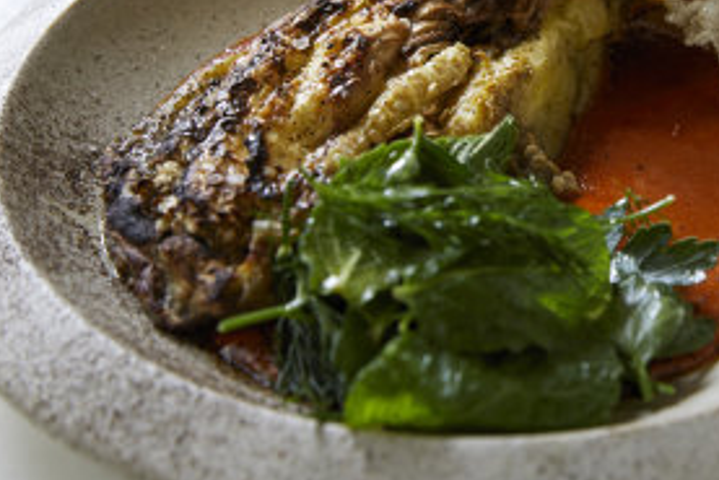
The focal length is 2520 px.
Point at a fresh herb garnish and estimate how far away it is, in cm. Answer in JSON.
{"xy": [473, 297], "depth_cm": 40.6}
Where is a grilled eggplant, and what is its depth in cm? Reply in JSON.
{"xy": [403, 50], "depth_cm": 47.2}
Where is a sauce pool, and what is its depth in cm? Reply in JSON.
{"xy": [704, 177], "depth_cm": 47.6}
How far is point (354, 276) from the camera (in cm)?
41.0
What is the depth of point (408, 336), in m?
0.402
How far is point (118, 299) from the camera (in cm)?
43.8
